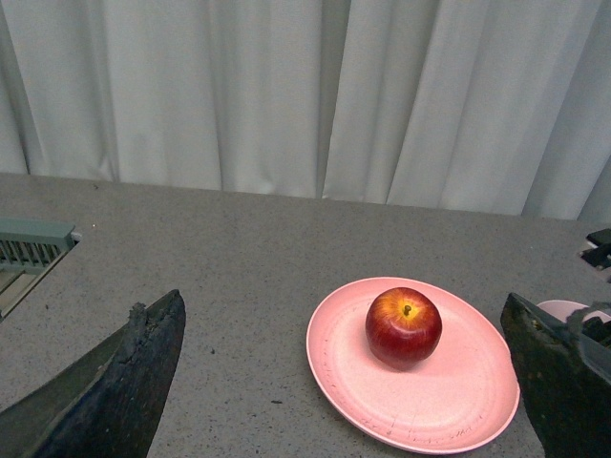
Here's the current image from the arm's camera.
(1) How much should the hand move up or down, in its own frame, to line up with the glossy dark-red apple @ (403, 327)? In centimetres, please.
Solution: The up/down move of the end effector in its own frame that lines it up with the glossy dark-red apple @ (403, 327) is 20.4 centimetres down.
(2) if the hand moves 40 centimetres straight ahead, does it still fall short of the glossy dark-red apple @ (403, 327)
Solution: no
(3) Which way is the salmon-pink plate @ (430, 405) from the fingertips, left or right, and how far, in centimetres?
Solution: The TCP must translate sideways to align with the salmon-pink plate @ (430, 405), by 11.5 centimetres right.
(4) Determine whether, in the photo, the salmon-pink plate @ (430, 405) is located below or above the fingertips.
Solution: In the photo, the salmon-pink plate @ (430, 405) is below the fingertips.
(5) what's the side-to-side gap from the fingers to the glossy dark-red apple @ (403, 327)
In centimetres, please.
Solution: The side-to-side move that centers the gripper on the glossy dark-red apple @ (403, 327) is 8.9 centimetres right.
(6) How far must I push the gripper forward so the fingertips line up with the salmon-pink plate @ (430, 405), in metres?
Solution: The along-axis distance from the fingertips to the salmon-pink plate @ (430, 405) works out to 0.164 metres.
